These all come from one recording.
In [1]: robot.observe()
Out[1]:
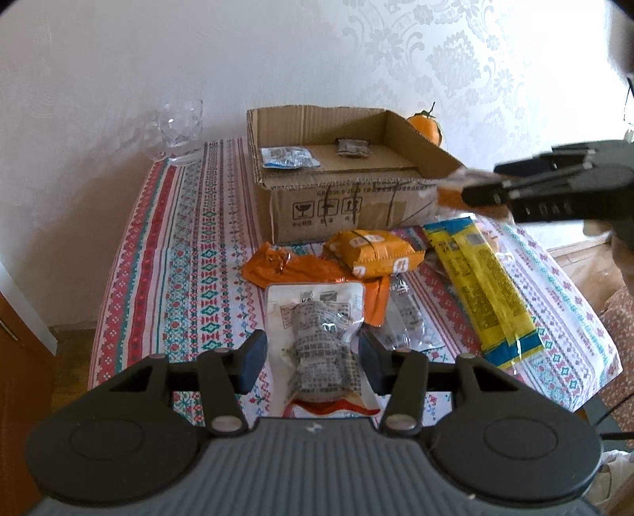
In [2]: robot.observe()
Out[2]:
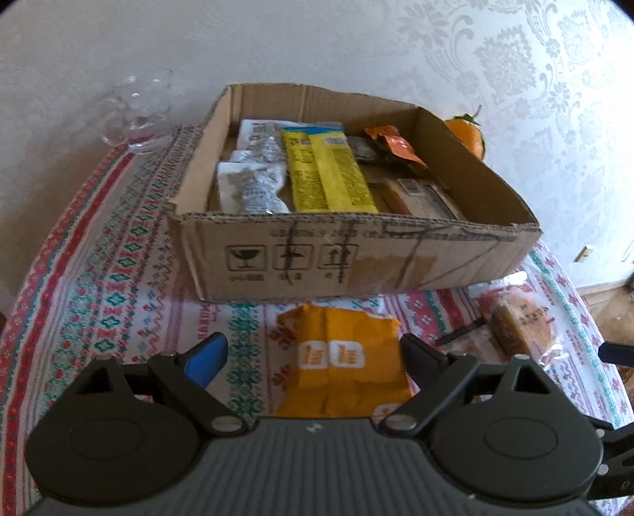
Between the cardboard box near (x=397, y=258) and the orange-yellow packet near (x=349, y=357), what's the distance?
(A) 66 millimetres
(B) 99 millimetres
(A)
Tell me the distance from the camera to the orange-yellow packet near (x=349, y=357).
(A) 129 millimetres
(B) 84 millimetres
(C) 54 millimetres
(A)
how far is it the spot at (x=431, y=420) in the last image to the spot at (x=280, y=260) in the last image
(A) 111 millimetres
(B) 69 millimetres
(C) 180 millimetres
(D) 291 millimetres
(A)
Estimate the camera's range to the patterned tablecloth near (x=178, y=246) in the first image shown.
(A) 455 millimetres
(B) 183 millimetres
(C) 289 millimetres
(C)
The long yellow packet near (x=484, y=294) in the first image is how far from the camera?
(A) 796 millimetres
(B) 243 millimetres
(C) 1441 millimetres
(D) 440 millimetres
(B)
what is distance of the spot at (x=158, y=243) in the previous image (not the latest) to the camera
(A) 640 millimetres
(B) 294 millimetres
(B)
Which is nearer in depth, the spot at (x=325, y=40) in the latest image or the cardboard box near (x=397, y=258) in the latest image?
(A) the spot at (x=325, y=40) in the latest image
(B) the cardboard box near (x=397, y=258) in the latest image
(B)
